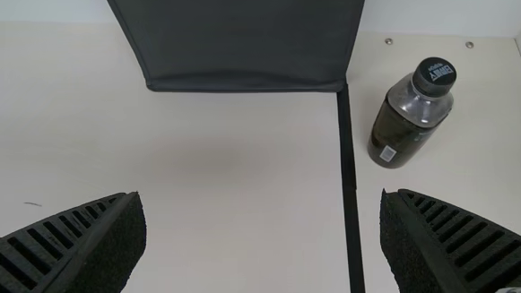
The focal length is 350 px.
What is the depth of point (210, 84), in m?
0.52
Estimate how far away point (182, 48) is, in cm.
45.3
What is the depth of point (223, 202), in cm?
45.7
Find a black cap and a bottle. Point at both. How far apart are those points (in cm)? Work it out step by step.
Black cap: pixel (435, 74), depth ≈ 34.9 cm
Bottle: pixel (417, 104), depth ≈ 37.0 cm
Offset across the image ≈ 2.7 cm
Depth offset = 37.0 − 34.9 = 2.1 cm
Straight-line distance = √(offset across the image² + depth offset²) = √(2.7² + 2.1²) = 3.4 cm
